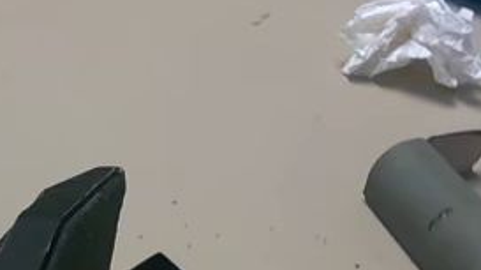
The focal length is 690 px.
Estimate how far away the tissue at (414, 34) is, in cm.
31.0
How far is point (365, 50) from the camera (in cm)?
31.5
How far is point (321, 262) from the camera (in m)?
0.232
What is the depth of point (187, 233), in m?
0.231
